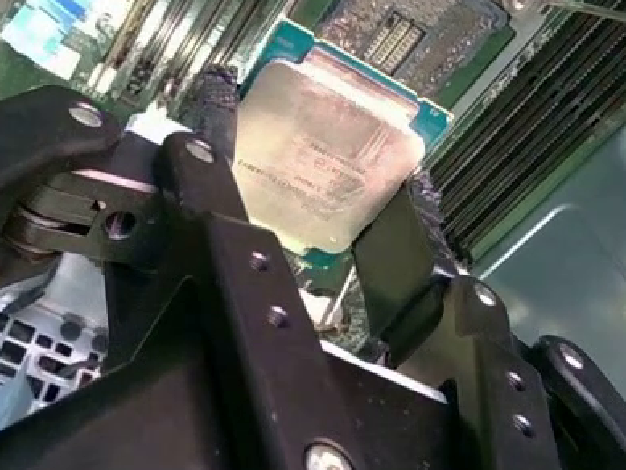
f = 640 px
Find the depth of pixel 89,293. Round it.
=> 0.30 m.
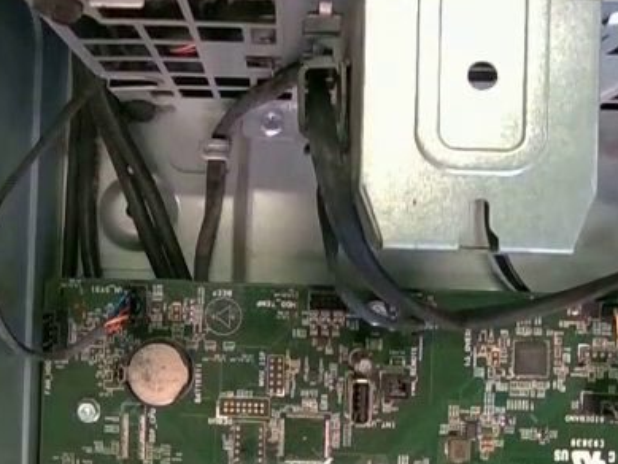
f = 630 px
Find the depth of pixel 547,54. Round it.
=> 0.13 m.
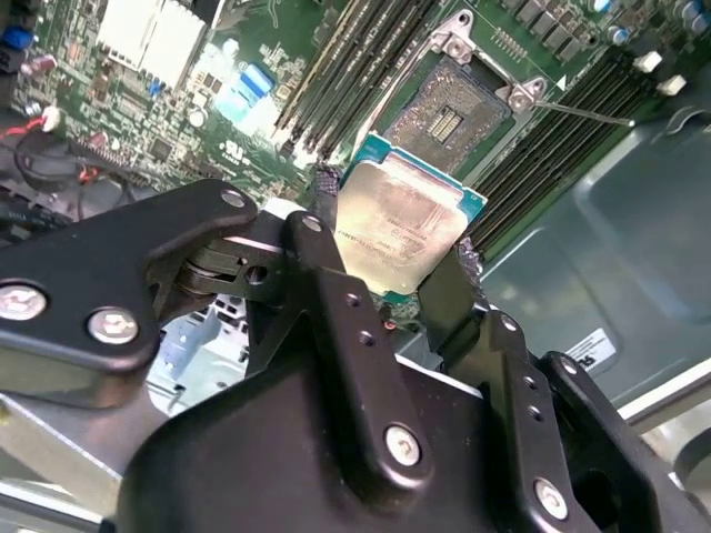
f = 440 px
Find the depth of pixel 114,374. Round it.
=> 0.06 m.
